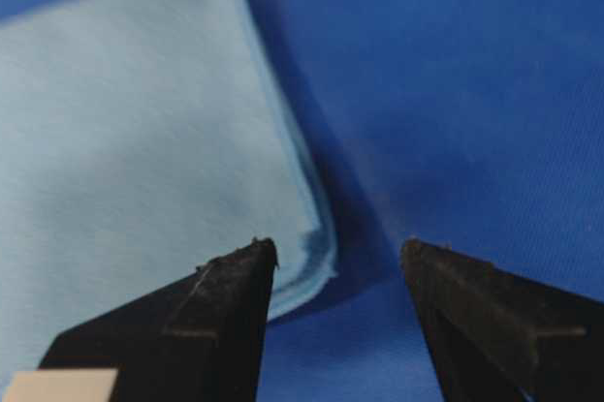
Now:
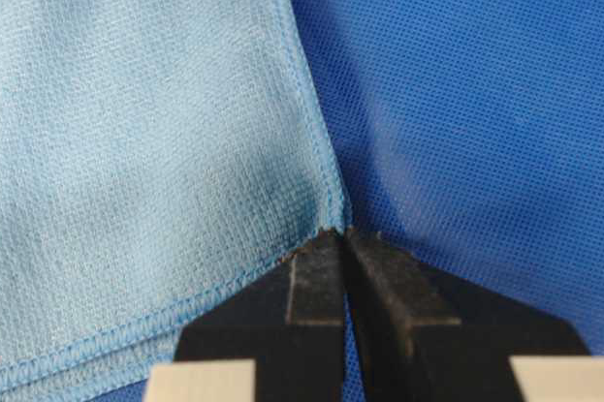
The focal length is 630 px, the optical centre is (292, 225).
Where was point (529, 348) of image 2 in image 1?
on the gripper
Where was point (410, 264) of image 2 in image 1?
on the gripper
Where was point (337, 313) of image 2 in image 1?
on the gripper
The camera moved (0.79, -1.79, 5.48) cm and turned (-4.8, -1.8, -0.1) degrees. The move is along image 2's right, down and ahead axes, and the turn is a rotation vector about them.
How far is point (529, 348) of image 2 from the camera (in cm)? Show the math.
Match in image 1: it moves with the camera, so can't triangulate
Depth by eye ≈ 8.2 cm
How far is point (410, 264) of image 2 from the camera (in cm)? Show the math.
Match in image 1: it moves with the camera, so can't triangulate
Depth by eye ≈ 12.5 cm
